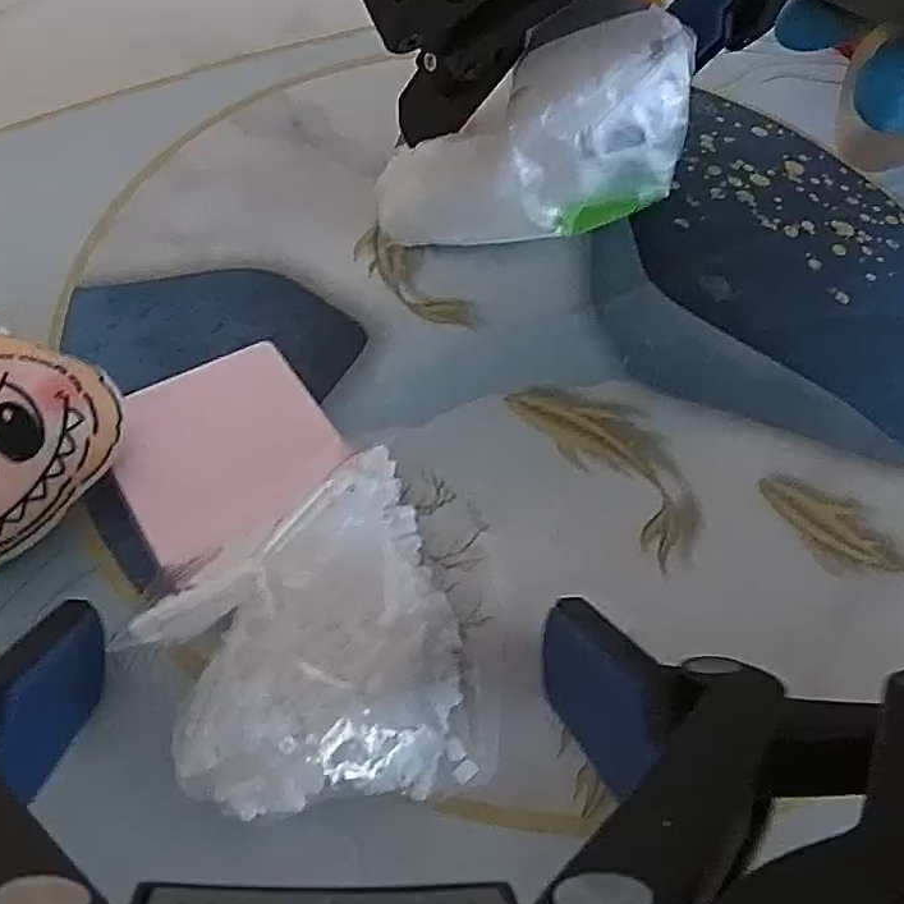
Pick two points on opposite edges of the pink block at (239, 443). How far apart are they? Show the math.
Physical span ≈ 4.2 cm
Edge pixels: (123, 495), (318, 408)
Apparent span = √((318 − 123)² + (495 − 408)²) = 214 px
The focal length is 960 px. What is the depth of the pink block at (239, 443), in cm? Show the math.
Distance = focal length × physical span / apparent span = 960 × 4.2 / 214 = 18.8 cm
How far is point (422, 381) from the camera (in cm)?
20.8
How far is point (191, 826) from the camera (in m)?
0.145
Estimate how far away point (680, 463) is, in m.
0.192
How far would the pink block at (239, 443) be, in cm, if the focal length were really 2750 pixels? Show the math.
Distance = focal length × physical span / apparent span = 2750 × 4.2 / 214 = 54.0 cm
